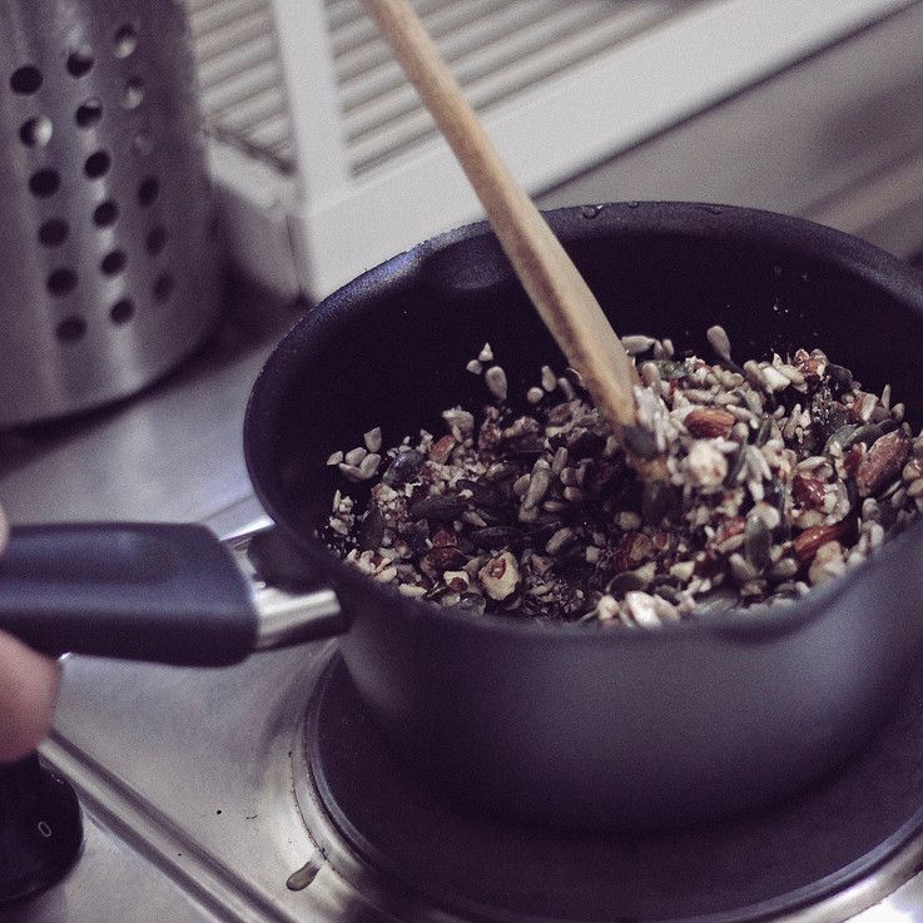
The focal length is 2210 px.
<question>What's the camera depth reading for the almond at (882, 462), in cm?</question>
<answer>Around 52.6 centimetres</answer>
